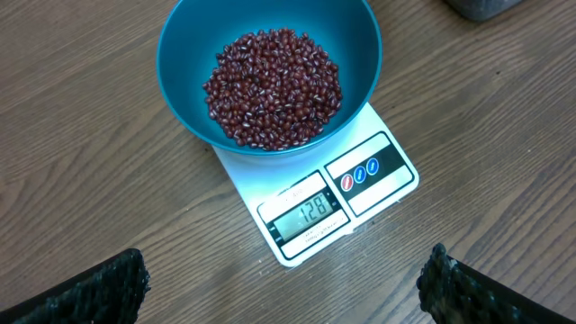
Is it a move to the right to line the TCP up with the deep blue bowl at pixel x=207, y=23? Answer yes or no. no
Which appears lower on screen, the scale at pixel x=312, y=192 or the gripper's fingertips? the gripper's fingertips
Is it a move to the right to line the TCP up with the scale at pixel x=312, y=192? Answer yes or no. yes
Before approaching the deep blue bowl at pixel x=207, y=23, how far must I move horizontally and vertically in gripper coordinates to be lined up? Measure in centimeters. left by 7.2 centimeters, then up by 6.9 centimeters
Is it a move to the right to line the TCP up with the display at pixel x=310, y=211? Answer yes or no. yes
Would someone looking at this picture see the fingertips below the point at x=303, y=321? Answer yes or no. no
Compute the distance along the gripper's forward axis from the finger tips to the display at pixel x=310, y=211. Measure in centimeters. 14.8 centimeters
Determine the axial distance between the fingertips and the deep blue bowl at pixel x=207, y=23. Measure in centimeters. 21.4 centimeters
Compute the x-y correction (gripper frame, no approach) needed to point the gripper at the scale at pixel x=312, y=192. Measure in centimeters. right by 2.2 centimeters, then down by 7.0 centimeters
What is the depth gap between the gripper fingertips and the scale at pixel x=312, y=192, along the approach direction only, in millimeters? 158 millimeters
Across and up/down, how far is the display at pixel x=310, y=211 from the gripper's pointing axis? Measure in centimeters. right by 2.0 centimeters, then down by 8.4 centimeters
